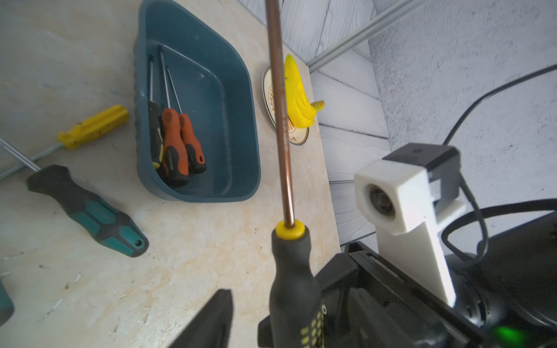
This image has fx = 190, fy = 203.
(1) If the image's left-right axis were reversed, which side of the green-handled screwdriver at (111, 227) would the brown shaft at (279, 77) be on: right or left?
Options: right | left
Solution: left
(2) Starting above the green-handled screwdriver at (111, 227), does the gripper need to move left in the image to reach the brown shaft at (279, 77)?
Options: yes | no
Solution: no
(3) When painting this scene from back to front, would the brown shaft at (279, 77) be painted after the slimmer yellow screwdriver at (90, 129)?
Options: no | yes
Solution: yes
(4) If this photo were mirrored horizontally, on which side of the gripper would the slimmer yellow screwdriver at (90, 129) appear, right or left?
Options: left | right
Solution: right
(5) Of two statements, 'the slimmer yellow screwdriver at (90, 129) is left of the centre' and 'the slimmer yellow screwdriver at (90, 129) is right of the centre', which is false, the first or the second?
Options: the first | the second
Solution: the second
